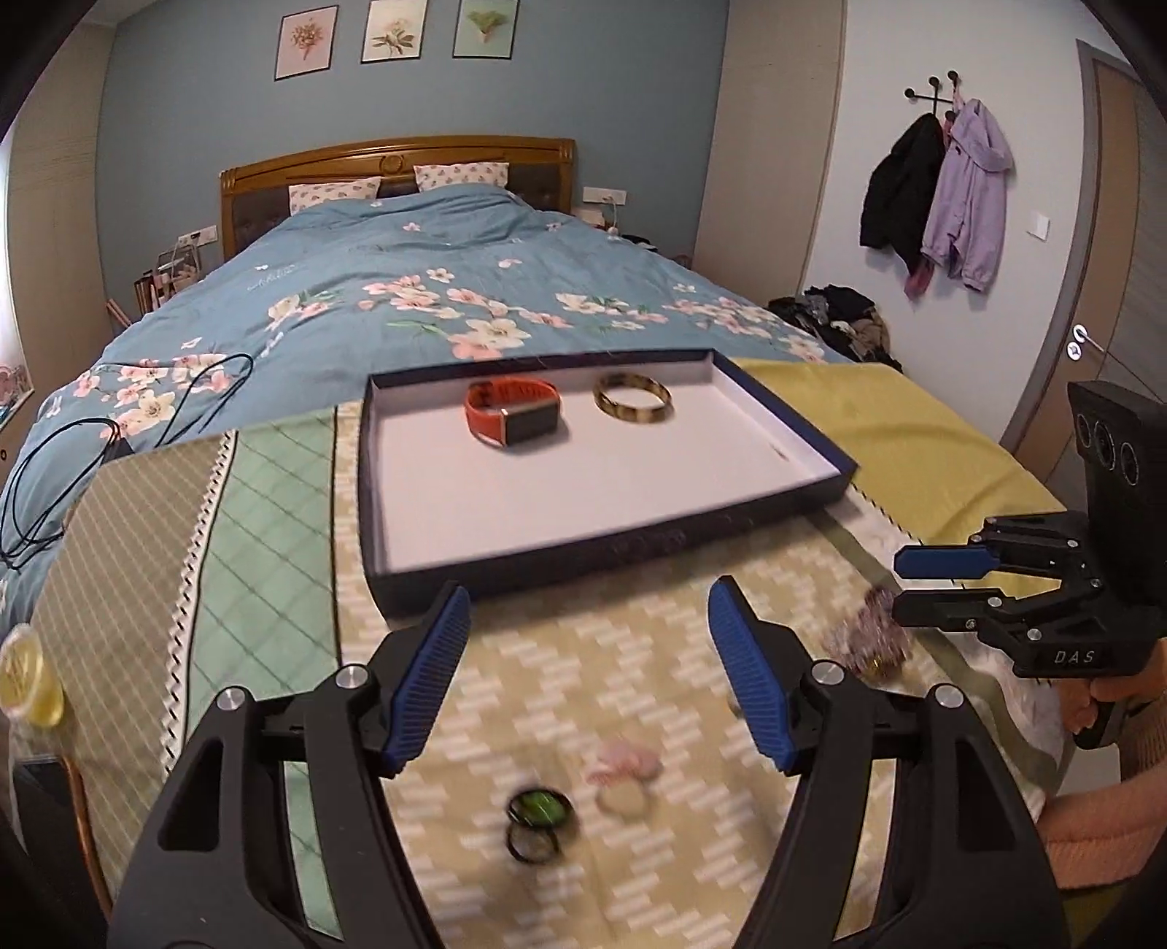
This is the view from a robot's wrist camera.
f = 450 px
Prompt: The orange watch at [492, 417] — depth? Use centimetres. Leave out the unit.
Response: 27.5

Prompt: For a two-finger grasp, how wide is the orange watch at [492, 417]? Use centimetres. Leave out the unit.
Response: 6.2

